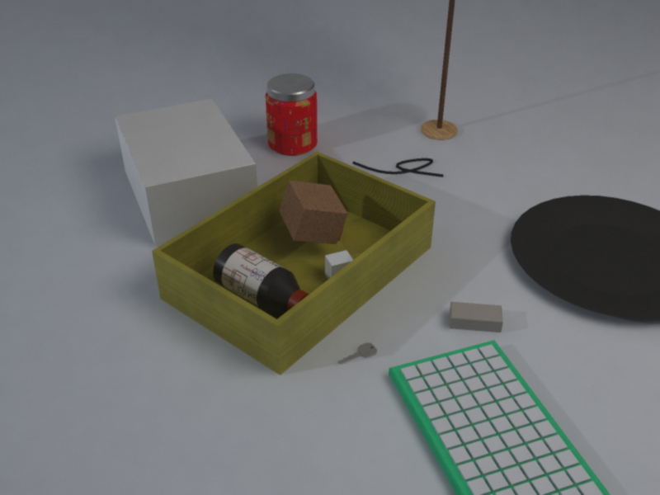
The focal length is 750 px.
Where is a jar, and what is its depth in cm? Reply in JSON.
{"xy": [291, 114], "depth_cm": 115.2}
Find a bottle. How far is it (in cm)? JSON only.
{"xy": [257, 279], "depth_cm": 87.6}
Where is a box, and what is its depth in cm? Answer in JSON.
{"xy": [183, 165], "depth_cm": 99.6}
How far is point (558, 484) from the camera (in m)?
0.697
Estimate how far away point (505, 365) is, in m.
0.817
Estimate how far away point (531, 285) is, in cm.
94.9
